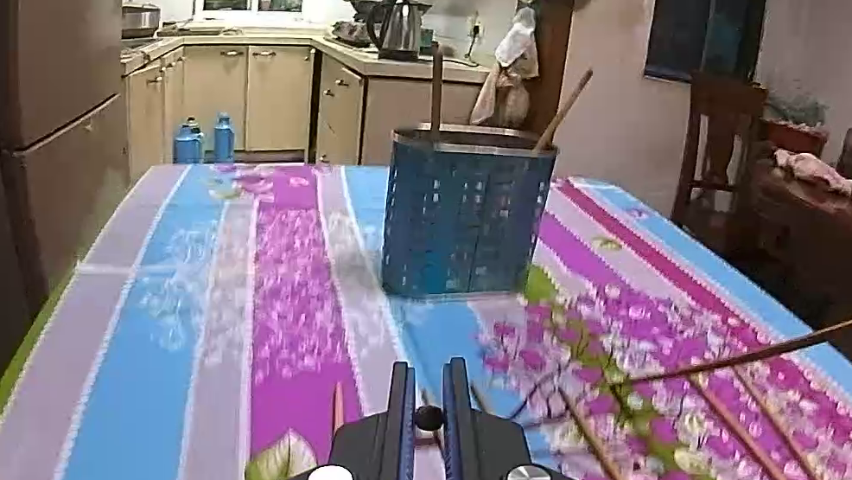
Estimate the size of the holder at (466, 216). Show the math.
Real size ≈ 15.6 cm
Opposite edges: (462, 292), (475, 128)
Apparent size = √((475 - 462)² + (292 - 128)²) = 165 px
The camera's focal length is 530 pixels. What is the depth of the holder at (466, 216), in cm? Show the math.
Distance = focal length · real size / apparent size = 530 · 15.6 / 165 = 50.1 cm
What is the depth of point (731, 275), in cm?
61.8
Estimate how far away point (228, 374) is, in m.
0.36
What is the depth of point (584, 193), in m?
0.85
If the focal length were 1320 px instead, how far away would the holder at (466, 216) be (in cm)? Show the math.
Distance = focal length · real size / apparent size = 1320 · 15.6 / 165 = 124.8 cm
